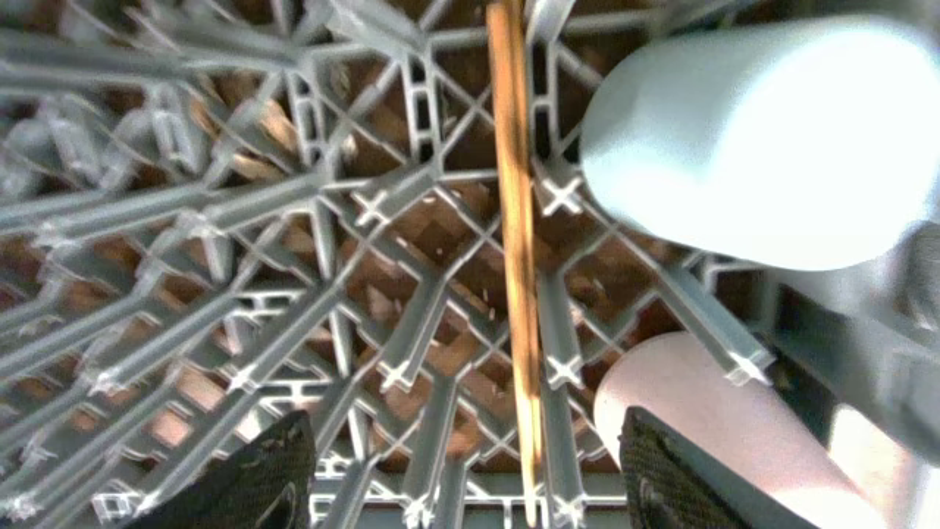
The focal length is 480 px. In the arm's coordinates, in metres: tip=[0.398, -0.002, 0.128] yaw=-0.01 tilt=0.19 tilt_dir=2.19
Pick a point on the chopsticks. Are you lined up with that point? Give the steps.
Chopsticks: pixel (513, 265)
Where the gripper would land: (501, 260)
Error right in the image ≈ 0.005 m
Error up in the image ≈ -0.002 m
Image right, in the arm's axes = (cos(yaw), sin(yaw)) = (cos(-0.01), sin(-0.01)) = (1.000, -0.010)
Image up, in the arm's axes = (-sin(yaw), cos(yaw)) = (0.010, 1.000)
Move = error right × image right + error up × image up = 0.005 × (1.000, -0.010) + (-0.002) × (0.010, 1.000) = (0.005, -0.002) m
Target = tip + move = (0.398, -0.002) + (0.005, -0.002) = (0.403, -0.004) m
Distance to move = √(0.005² + (-0.002)²) = 0.005 m
Lined up (within 0.02 m)? 0.005 < 0.02, so yes
